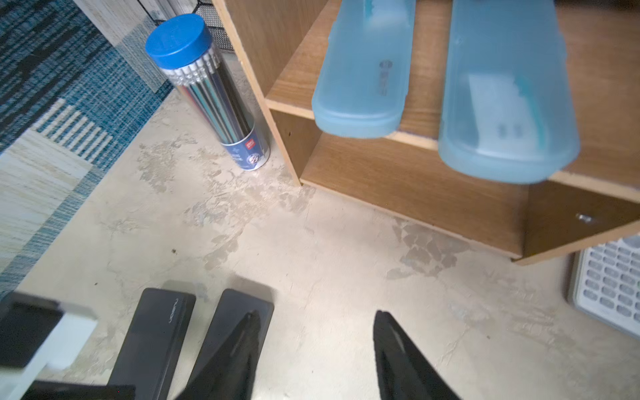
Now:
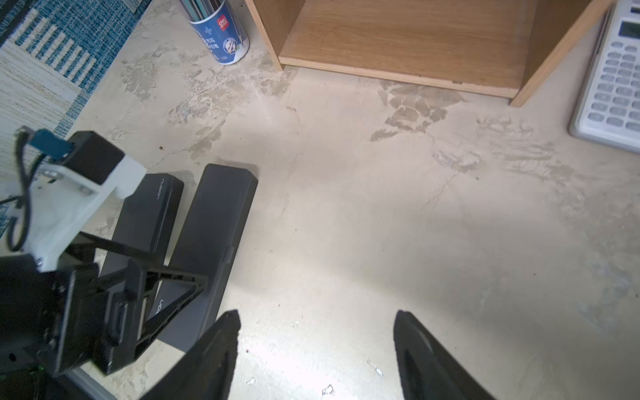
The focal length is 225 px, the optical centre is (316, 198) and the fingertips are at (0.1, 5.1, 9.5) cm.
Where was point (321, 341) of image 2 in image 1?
out of view
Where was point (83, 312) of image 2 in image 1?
out of view
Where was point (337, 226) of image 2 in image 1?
[355, 373]
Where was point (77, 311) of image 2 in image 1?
out of view
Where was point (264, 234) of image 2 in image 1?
[279, 372]
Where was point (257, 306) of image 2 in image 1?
out of view
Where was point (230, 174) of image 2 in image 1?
[249, 305]
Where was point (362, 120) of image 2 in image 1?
[378, 254]
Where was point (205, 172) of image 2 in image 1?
[222, 298]
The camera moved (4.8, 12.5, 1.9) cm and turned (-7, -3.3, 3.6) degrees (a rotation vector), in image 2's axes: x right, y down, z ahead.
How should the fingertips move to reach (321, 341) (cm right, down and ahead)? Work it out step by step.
Same point in image 1: out of view, so can't triangulate
Estimated depth ≈ 22.9 cm
Right of the camera ≈ 0.6 cm
Down from the camera ≈ 13.6 cm
Offset = (right, down, depth) - fingertips = (0.6, 13.6, 22.9) - (0.1, 5.1, 9.5) = (0.5, 8.5, 13.4) cm
Is that point where the fingertips would close? no
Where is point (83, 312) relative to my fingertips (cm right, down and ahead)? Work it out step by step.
Same point in image 1: out of view, so can't triangulate
Estimated depth ≈ 14.3 cm
Right of the camera ≈ -14.9 cm
Down from the camera ≈ 6.8 cm
Offset = (right, down, depth) - fingertips = (-14.9, 6.8, 14.3) - (0.1, 5.1, 9.5) = (-15.0, 1.7, 4.8) cm
Is that point where the fingertips would close? no
